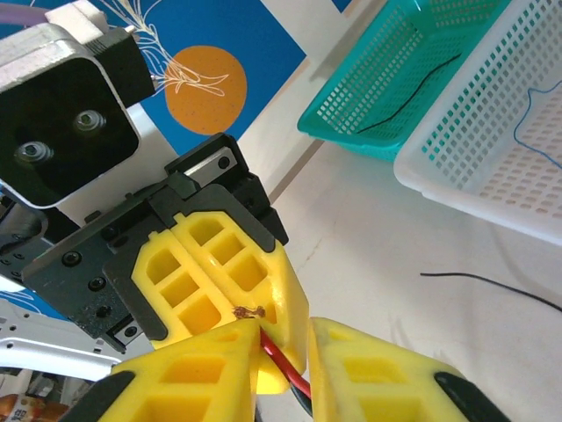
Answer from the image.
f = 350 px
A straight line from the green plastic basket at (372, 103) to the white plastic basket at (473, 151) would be 27.6 cm long.
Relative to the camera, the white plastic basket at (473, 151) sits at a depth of 41.2 cm.
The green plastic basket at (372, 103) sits 64.7 cm from the camera.
